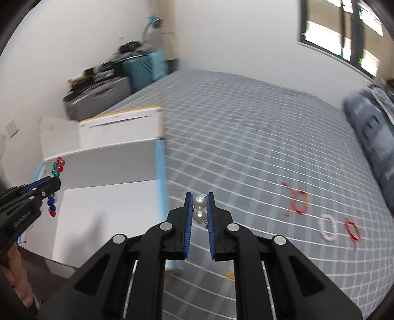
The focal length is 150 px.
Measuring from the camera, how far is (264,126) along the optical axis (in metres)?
0.59

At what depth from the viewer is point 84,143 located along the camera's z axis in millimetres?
443

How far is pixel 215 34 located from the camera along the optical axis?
2.823ft

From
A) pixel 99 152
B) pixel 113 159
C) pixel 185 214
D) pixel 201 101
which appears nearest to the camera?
pixel 185 214

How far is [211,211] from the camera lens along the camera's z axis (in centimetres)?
9.4

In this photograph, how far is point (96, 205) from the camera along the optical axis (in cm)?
29.2

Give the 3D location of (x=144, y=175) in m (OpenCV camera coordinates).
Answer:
(-0.134, 0.035, 0.342)

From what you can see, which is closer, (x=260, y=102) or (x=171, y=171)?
(x=171, y=171)

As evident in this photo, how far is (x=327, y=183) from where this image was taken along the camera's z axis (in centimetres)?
35.3

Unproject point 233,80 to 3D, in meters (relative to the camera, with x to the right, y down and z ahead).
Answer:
(0.230, -0.565, 0.945)

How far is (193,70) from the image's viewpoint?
1115 millimetres

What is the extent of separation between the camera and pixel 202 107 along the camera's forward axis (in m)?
0.70

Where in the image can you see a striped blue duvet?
[369,138]

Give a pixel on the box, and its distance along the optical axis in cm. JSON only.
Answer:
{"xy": [111, 172], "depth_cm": 31.3}

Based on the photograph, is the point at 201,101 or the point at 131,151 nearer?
the point at 131,151

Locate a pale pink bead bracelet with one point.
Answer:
(326,228)

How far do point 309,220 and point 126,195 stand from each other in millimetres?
444

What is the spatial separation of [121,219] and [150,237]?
0.896 ft

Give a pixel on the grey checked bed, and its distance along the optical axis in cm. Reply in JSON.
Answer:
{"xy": [246, 138], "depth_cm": 51.9}

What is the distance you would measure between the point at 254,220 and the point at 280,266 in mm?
265

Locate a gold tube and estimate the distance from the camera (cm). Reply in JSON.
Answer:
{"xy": [298, 200], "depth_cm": 31.6}

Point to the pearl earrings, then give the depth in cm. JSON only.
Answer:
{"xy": [199, 209], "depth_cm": 11.5}

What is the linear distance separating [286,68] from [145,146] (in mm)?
1079
